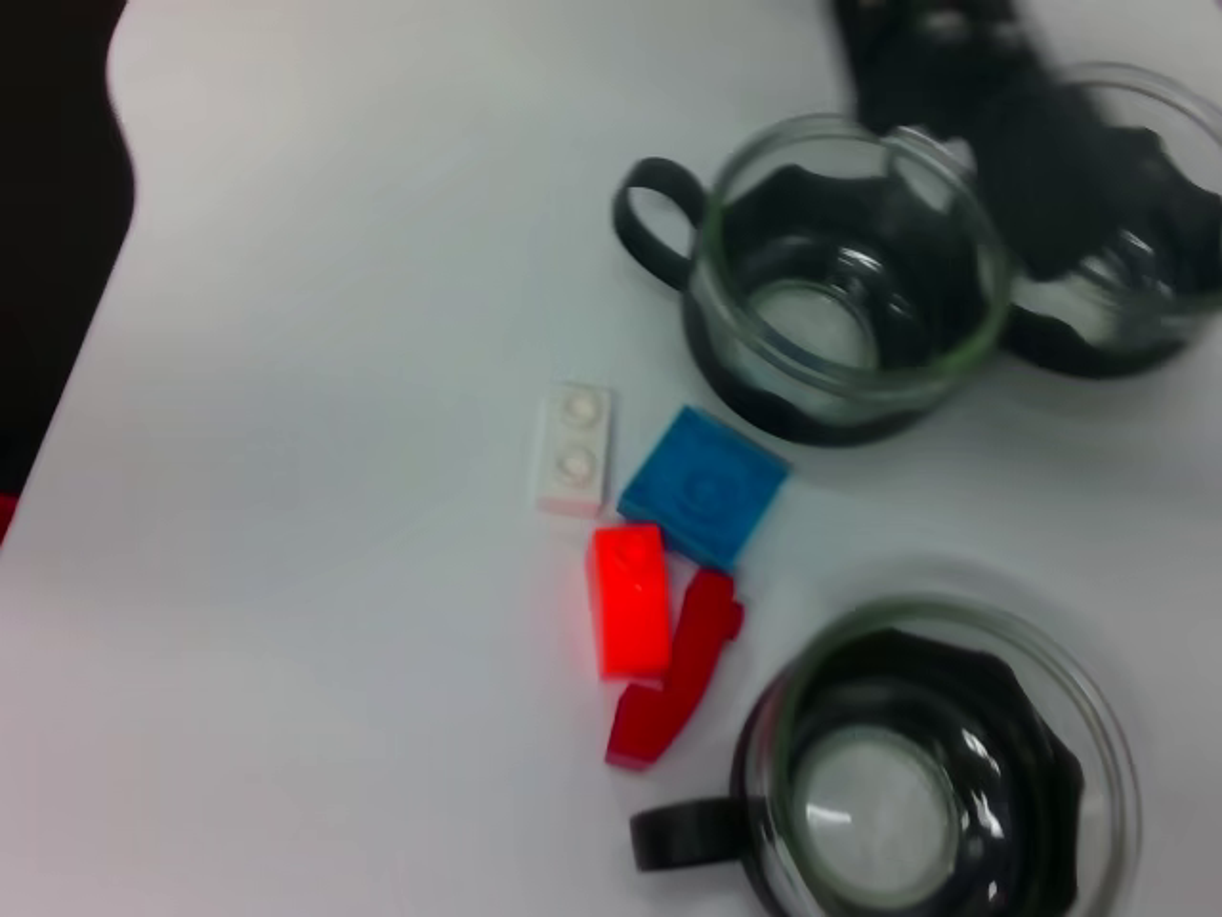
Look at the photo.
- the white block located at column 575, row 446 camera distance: 28.9 cm.
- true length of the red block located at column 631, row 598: 3.6 cm.
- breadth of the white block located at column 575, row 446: 1.6 cm.
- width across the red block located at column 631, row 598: 1.7 cm.
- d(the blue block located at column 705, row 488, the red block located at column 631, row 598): 3.6 cm.
